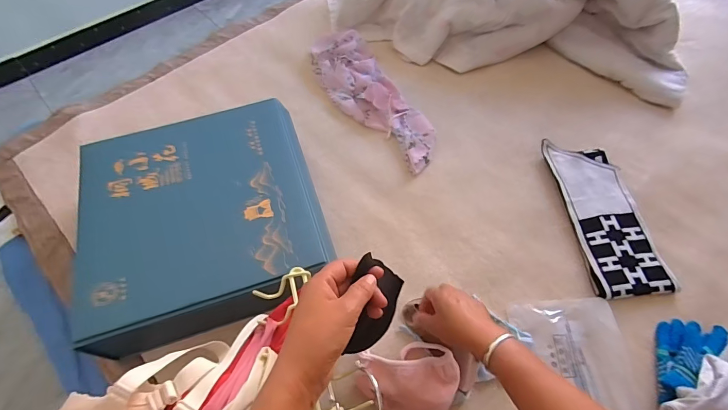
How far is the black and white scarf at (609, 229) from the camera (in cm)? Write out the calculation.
Edge pixels: (544, 139), (676, 291)
True size: about 35.3 cm
Apparent size = sqrt((676 - 544)^2 + (291 - 139)^2) = 201 px
Focal length: about 370 px
Depth = focal length * true size / apparent size = 370 * 35.3 / 201 = 65.0 cm
